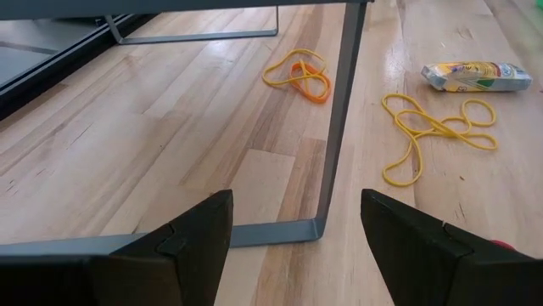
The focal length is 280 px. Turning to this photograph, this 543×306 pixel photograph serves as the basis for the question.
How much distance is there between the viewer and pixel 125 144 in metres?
0.247

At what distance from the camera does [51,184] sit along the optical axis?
217mm

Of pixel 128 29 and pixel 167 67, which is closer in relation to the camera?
pixel 167 67

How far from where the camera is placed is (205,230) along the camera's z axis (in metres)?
0.075

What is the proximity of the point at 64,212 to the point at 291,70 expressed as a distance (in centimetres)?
25.6

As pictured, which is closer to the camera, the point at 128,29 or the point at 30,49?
the point at 30,49

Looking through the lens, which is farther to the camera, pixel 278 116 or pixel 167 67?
pixel 167 67

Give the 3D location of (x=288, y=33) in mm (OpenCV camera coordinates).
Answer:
(22, -175, 395)

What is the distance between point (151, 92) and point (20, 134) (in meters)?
0.126

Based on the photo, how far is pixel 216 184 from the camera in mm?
213

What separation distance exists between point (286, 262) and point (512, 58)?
375mm

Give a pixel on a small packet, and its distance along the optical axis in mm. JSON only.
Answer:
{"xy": [475, 77], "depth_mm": 274}

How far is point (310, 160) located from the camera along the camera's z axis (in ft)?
0.747

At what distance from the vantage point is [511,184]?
0.671 feet

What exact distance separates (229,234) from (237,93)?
0.219 m

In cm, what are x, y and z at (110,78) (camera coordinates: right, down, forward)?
(-19.5, -9.2, 32.6)

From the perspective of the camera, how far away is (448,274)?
0.199ft

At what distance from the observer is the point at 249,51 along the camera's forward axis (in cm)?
36.1
